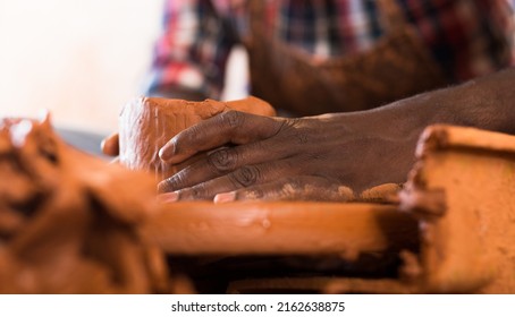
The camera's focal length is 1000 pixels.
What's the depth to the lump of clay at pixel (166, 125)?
roughly 0.712 m
